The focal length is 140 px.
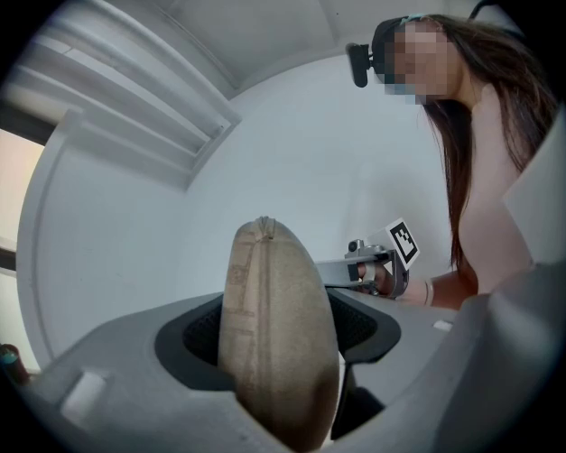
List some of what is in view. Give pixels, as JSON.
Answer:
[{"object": "case", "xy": [277, 344]}]

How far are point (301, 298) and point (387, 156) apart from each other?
1.926 ft

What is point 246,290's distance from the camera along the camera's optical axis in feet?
0.251

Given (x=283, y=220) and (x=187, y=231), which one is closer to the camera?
(x=283, y=220)

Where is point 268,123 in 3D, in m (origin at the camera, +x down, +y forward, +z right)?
(-0.628, 0.706, -0.086)

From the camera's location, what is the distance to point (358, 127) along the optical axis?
47.1cm

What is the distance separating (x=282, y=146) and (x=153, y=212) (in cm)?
95.3

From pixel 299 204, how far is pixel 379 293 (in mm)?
408

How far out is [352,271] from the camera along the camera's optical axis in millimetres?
144

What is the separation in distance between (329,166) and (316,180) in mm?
75

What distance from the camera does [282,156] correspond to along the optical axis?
60.5cm

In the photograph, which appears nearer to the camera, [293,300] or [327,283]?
[293,300]

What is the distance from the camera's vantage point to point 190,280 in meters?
0.756

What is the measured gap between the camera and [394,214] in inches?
14.43

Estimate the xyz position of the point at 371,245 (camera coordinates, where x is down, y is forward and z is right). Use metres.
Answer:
(0.029, 0.184, 0.133)

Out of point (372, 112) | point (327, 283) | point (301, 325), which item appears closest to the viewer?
point (301, 325)

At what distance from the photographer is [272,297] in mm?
73

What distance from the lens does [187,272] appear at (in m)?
0.786
